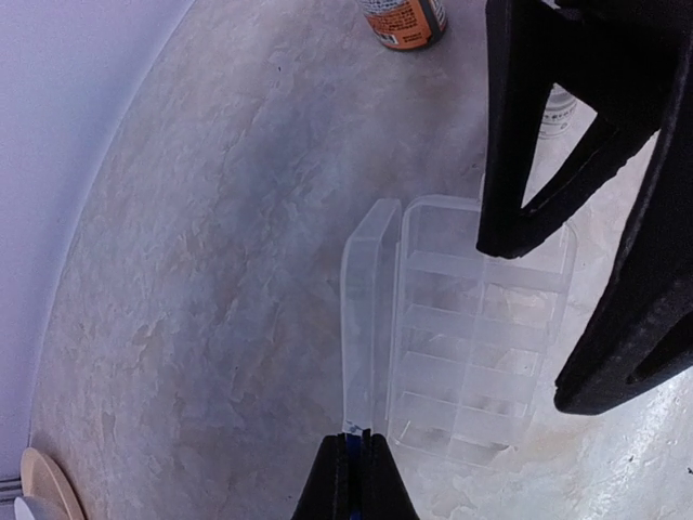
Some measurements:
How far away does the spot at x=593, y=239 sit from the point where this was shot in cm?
Approx. 17cm.
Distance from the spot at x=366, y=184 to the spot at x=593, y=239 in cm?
Approx. 13cm.
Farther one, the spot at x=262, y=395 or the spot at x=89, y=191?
The spot at x=89, y=191.
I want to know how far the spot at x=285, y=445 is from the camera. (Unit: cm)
Approx. 22cm.
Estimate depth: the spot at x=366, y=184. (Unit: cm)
Approx. 23cm.
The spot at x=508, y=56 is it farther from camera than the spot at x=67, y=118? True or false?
False.
